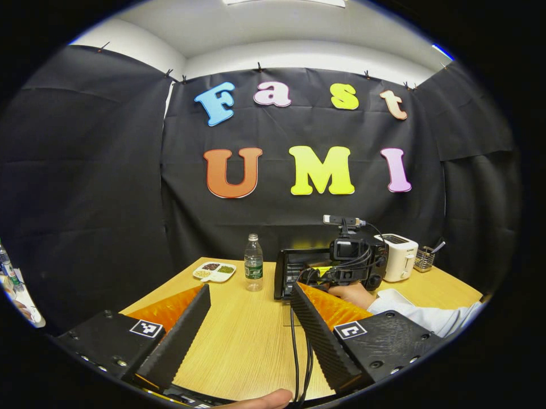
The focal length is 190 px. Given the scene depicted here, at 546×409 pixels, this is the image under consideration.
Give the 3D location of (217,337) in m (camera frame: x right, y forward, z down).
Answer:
(-0.122, 0.306, 0.359)

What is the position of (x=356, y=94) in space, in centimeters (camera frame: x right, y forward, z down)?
(60.1, 93.9, -86.4)

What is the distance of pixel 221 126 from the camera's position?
3.069 feet

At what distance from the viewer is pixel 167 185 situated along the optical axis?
2.955 feet

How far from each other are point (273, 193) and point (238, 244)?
0.36 metres

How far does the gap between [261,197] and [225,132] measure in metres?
0.48

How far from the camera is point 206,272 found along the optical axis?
2.078 feet

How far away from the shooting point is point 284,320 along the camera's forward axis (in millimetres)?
399

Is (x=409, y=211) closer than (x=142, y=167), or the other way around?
(x=142, y=167)

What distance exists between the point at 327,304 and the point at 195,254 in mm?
1009

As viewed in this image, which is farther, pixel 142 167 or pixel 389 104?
pixel 389 104

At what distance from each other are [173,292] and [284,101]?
1.23m

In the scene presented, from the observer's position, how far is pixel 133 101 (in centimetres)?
60.9

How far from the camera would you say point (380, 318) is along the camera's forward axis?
0.07 meters

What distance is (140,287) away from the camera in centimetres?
66.7

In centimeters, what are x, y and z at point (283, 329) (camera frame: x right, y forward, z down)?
(3.6, 35.7, 35.6)

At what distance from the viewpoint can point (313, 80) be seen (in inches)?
36.33

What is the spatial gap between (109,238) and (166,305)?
32.43 inches

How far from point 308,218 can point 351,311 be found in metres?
0.87

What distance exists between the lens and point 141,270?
692 millimetres
